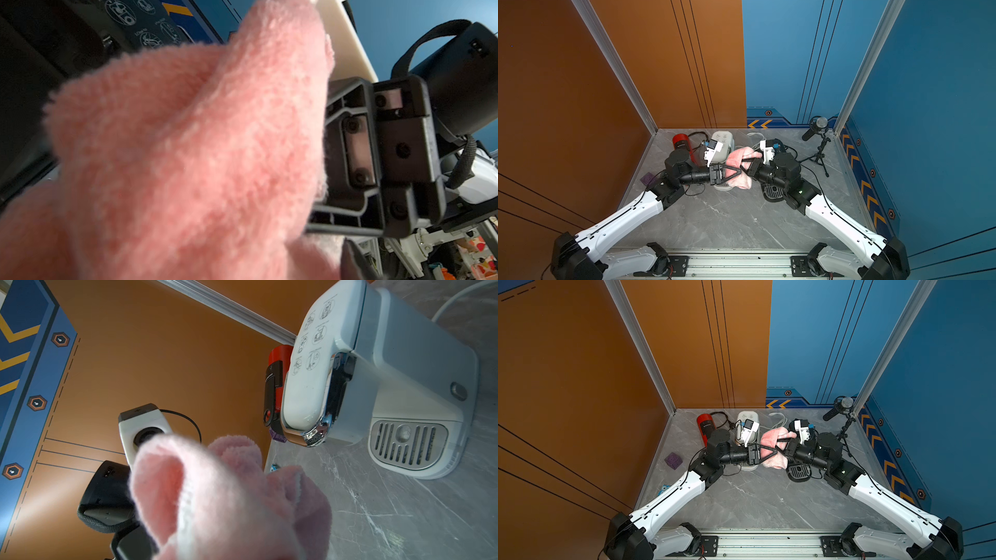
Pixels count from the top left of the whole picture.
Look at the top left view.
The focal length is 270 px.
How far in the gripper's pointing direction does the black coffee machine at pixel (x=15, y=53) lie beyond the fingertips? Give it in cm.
12.7 cm
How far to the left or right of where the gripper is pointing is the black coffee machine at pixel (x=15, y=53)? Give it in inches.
left by 7.7 in
